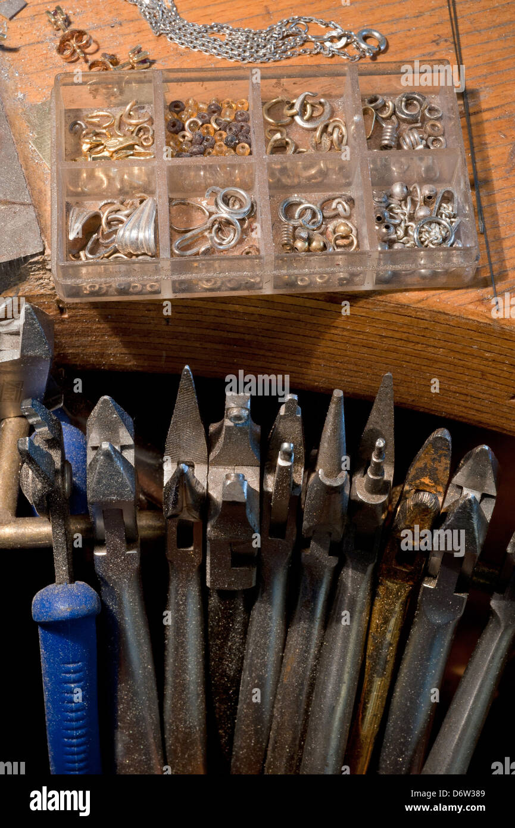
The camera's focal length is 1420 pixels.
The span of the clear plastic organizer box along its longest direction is 0.126 m.
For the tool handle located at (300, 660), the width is 0.010 m.
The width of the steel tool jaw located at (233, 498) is 0.014 m.
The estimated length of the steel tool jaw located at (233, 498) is 0.053 m.
